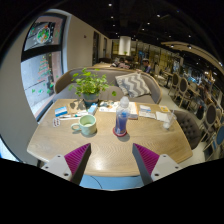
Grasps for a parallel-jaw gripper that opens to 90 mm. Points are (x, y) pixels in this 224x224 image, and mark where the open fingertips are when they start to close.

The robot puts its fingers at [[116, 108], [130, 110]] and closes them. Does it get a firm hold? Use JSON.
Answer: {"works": false, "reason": "misses"}

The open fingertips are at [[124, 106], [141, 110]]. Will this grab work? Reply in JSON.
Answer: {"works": false, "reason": "finger_hits_object"}

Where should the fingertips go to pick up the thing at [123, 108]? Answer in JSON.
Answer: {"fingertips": [[115, 102], [132, 106]]}

